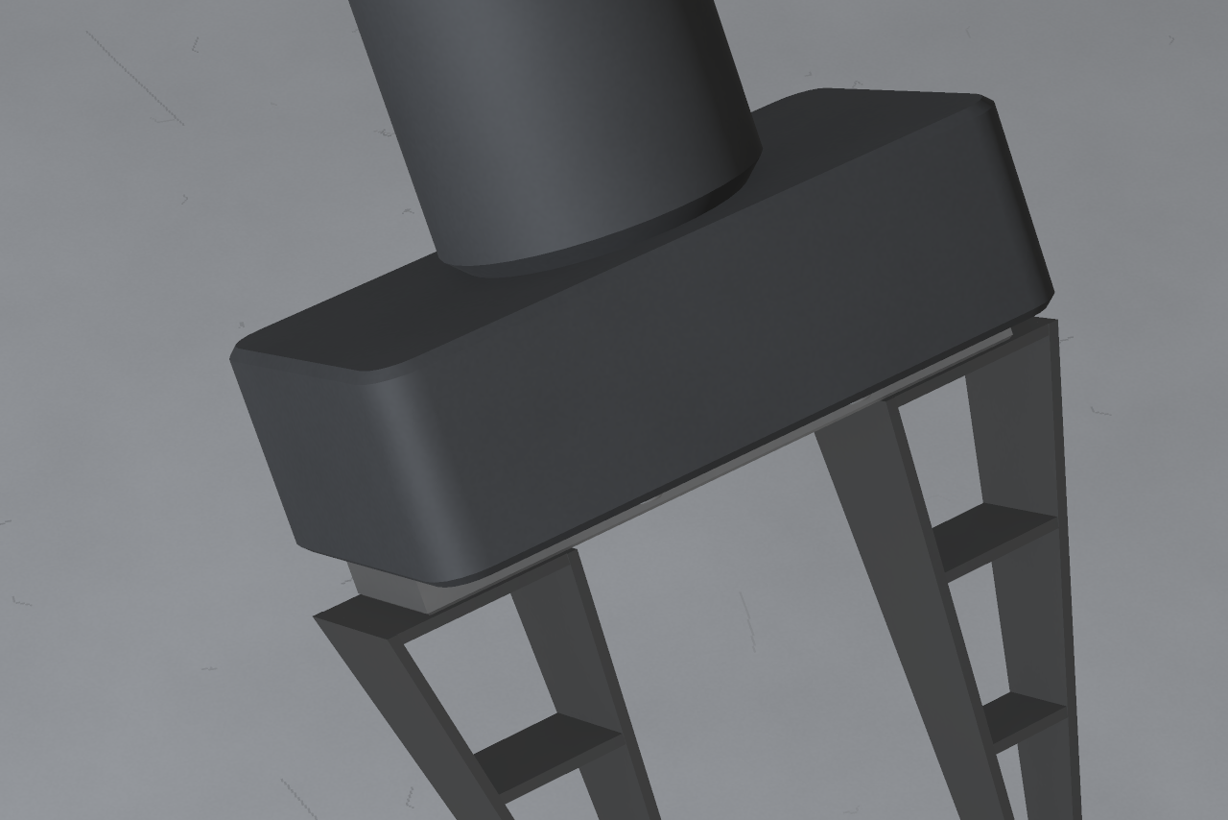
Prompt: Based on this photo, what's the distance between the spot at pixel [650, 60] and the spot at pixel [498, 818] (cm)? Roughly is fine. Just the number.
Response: 10

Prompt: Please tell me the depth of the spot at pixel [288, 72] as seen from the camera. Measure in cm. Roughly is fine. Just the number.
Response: 112

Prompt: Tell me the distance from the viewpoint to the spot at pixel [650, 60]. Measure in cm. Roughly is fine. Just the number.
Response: 61

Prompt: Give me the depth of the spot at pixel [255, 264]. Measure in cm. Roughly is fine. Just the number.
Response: 107

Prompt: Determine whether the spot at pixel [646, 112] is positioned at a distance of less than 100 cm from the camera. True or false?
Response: True.

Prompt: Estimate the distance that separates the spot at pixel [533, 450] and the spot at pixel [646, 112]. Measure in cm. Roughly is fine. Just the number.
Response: 5

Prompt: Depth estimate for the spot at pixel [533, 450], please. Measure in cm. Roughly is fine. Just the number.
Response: 60

